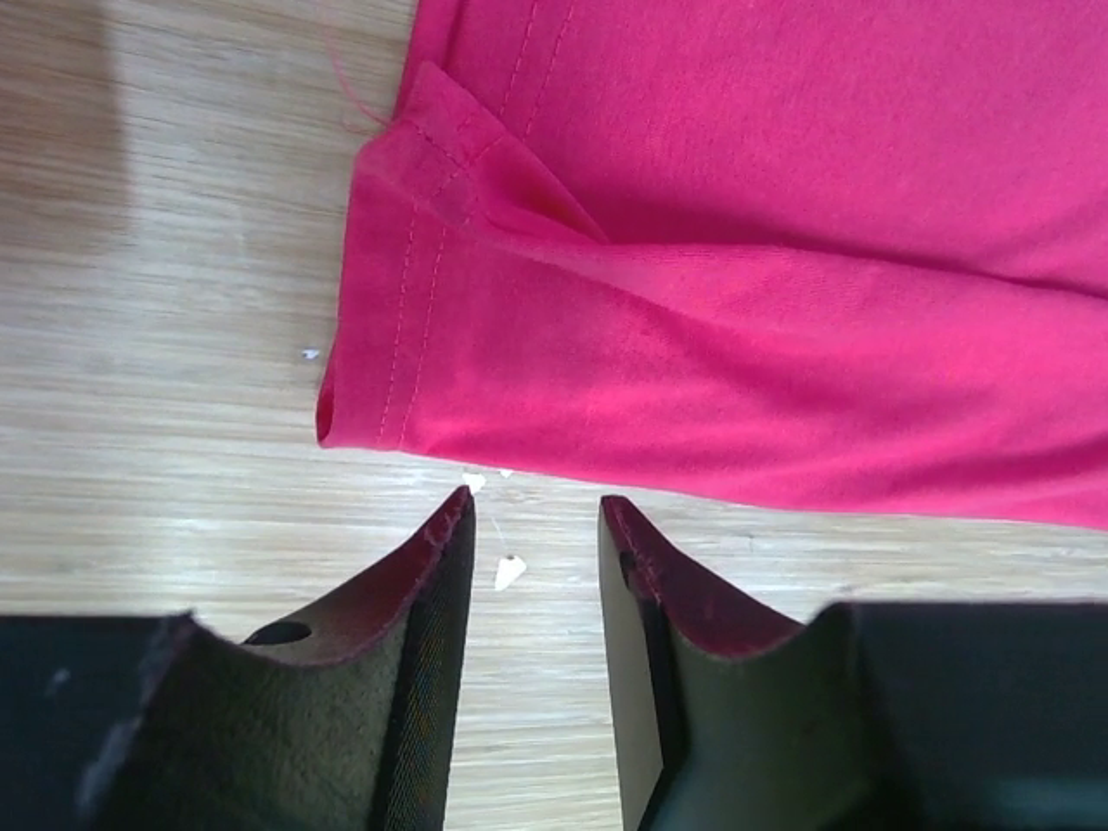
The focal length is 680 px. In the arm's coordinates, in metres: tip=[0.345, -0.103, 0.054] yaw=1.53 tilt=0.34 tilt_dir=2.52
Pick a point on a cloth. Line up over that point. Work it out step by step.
Cloth: pixel (755, 251)
Going straight down, the gripper lands at: (516, 417)
Error right in the image: about 0.057 m
Error up in the image: about 0.042 m
Image right, in the arm's axes = (cos(yaw), sin(yaw)) = (cos(1.53), sin(1.53)) = (0.041, 0.999)
Image up, in the arm's axes = (-sin(yaw), cos(yaw)) = (-0.999, 0.041)
Move = error right * image right + error up * image up = 0.057 * (0.041, 0.999) + 0.042 * (-0.999, 0.041) = (-0.040, 0.059) m
New position = tip + move = (0.345, -0.103) + (-0.040, 0.059) = (0.305, -0.044) m
Length of the move = sqrt((-0.040)^2 + 0.059^2) = 0.071 m
Already lined up (within 0.02 m)? 0.071 >= 0.02, so no
